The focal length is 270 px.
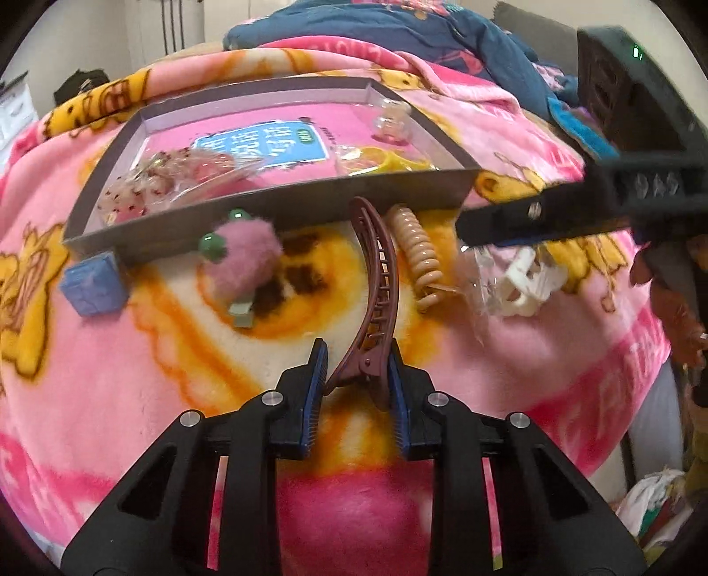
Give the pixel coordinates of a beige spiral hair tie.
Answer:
(418, 256)

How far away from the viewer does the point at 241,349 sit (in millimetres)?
121

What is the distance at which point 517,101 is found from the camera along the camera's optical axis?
43.8 cm

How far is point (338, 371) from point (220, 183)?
0.15m

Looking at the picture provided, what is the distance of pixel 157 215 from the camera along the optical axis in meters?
0.11

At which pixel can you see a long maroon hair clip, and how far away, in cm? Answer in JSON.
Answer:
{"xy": [376, 274], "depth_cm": 12.6}

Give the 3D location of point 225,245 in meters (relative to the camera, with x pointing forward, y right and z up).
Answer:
(0.116, -0.059, 0.017)

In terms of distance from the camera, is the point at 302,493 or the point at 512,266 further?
the point at 512,266

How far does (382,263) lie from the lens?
0.433 feet

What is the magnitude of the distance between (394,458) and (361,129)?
28.7 cm

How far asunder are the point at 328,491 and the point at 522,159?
1.304 feet

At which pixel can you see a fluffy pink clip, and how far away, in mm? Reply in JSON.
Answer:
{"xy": [246, 261], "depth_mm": 119}

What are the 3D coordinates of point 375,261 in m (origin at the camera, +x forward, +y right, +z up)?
(0.131, 0.010, 0.010)

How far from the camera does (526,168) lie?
0.28 m

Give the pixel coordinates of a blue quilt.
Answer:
[399,30]

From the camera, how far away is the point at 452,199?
7.85 inches

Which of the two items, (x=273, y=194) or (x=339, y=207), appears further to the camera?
(x=339, y=207)

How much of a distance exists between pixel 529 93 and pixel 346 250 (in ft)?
2.31

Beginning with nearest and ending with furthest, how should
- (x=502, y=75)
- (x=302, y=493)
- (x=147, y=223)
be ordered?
(x=302, y=493) < (x=147, y=223) < (x=502, y=75)

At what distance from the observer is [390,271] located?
12.4 cm

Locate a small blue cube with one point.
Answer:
(94, 288)

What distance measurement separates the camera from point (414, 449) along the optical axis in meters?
0.06
